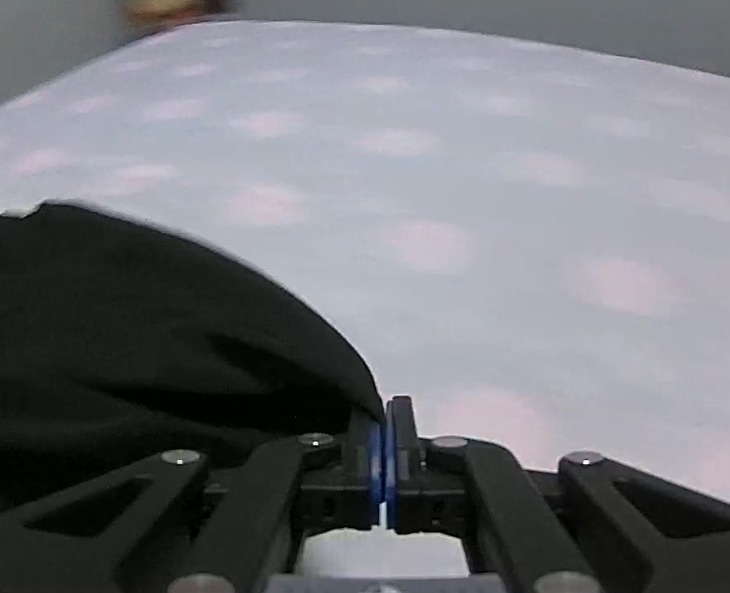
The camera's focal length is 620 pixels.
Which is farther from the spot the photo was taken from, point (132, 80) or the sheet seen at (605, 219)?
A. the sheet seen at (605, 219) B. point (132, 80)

B. point (132, 80)

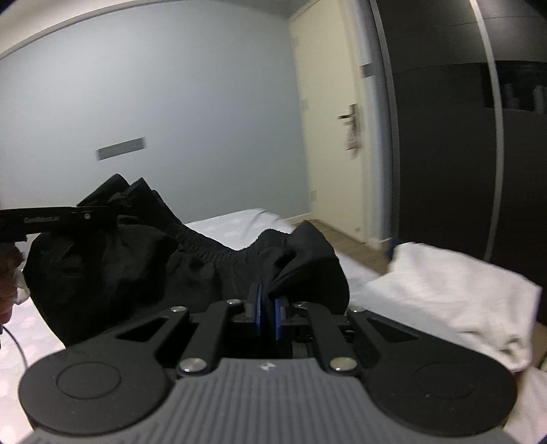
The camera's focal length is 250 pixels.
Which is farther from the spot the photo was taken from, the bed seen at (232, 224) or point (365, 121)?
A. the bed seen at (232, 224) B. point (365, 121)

B. point (365, 121)

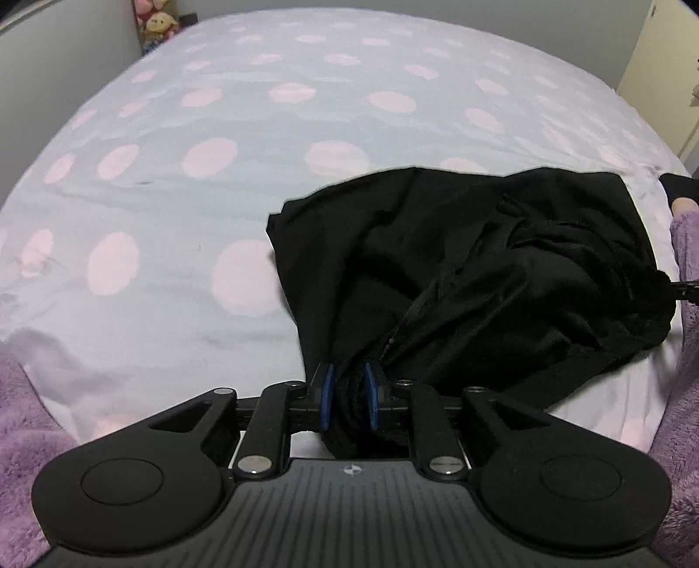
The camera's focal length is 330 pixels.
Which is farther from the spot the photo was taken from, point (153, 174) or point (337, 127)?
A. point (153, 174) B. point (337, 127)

B. point (337, 127)

